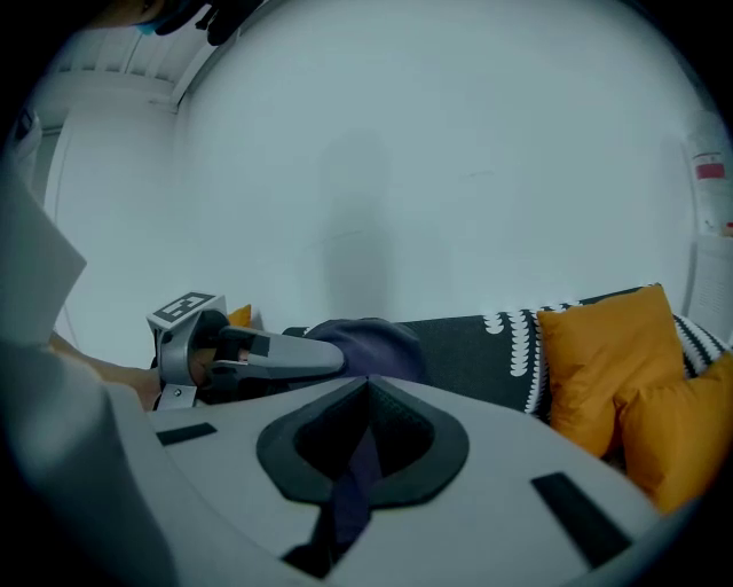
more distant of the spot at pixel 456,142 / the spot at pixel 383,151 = spot at pixel 383,151
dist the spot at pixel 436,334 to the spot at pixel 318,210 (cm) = 53
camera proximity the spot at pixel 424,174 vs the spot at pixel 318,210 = spot at pixel 424,174
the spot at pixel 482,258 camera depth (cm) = 41
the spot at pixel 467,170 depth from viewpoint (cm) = 36
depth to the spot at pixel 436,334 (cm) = 46
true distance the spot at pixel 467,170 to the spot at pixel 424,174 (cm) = 12
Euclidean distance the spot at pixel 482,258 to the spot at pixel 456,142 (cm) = 32
